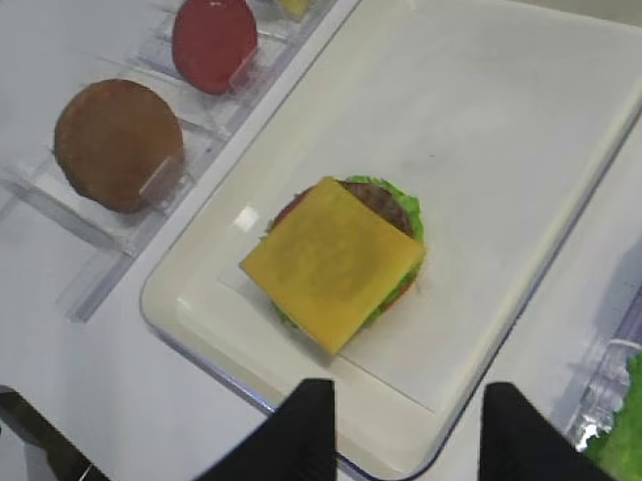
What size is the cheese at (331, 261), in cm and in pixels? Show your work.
Real size ≈ 8.1 cm
Edge pixels: (284, 313), (374, 215)
Apparent size = √((374 − 284)² + (313 − 215)²) = 133 px
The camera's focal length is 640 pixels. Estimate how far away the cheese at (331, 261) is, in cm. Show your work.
Distance from the camera = focal length × real size / apparent size = 640 × 8.1 / 133 = 39.0 cm
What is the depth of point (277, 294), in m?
0.38
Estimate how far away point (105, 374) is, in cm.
46.3
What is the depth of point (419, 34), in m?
0.52
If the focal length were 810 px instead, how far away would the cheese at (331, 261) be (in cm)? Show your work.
Distance from the camera = focal length × real size / apparent size = 810 × 8.1 / 133 = 49.3 cm
